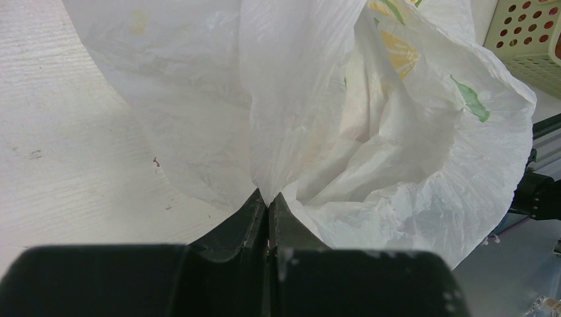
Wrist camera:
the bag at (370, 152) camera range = 29.4 cm
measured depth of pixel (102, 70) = 20.7 cm
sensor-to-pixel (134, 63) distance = 20.6 cm
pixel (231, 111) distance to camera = 23.9 cm
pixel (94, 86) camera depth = 21.3 cm
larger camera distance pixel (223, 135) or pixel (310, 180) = Pixel (310, 180)
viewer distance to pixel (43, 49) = 19.6 cm
